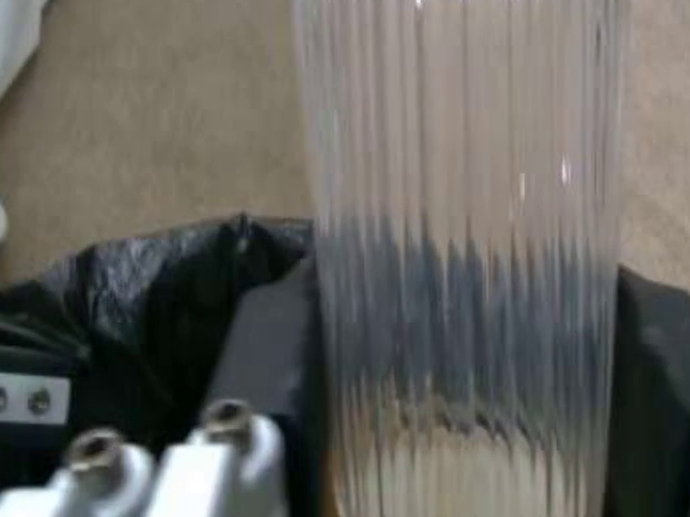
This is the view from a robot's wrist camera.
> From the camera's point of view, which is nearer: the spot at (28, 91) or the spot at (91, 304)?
The spot at (91, 304) is nearer.
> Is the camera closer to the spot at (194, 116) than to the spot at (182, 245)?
Nope.
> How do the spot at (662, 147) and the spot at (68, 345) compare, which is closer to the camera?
The spot at (68, 345), by the look of it.
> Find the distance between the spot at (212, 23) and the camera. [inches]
I'd estimate 38.9 inches.
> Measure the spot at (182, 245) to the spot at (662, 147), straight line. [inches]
Roughly 36.2 inches.
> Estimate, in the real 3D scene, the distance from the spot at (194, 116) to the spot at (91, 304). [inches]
Looks like 27.8 inches.
